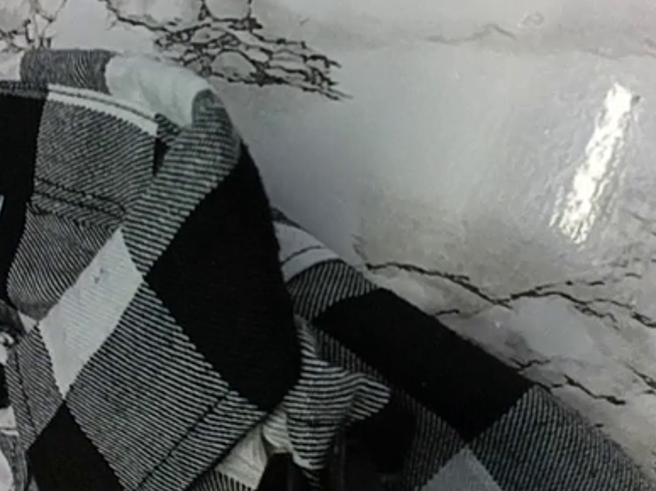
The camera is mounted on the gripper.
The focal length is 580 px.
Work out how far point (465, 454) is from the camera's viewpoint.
11.0 centimeters
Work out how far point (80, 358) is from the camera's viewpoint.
10.4 centimeters
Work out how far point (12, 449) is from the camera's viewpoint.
12.6 centimeters
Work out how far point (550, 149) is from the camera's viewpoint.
13.5 centimeters
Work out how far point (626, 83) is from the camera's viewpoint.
12.8 centimeters
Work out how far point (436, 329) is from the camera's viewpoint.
11.8 centimeters
